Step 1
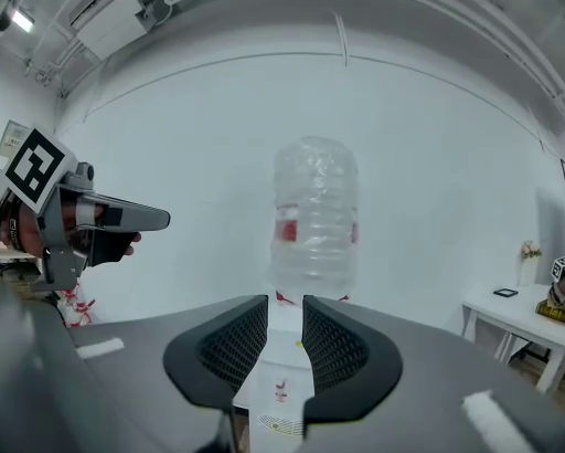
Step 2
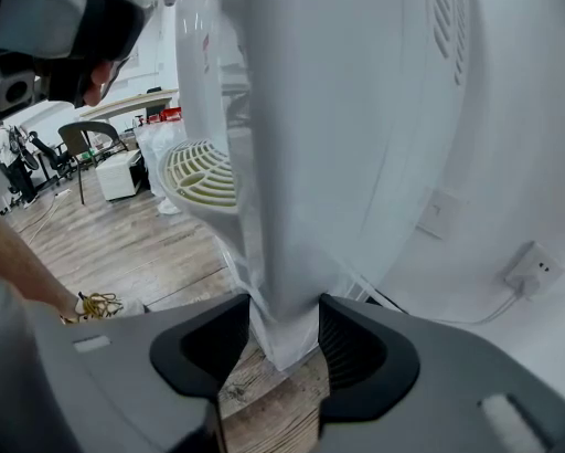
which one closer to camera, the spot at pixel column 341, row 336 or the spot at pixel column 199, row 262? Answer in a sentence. The spot at pixel column 341, row 336 is nearer the lens.
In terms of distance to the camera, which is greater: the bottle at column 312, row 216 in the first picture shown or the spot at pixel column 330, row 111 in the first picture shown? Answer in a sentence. The spot at pixel column 330, row 111 in the first picture shown is further.
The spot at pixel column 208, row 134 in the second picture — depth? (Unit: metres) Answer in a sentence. The depth is 0.202m.
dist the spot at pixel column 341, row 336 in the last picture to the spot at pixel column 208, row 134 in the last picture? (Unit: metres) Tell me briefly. Estimated: 0.259m.
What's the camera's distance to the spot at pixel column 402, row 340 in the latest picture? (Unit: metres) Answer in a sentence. That's 0.046m.
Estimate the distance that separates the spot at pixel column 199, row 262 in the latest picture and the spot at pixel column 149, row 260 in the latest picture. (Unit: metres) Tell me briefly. About 0.230m.
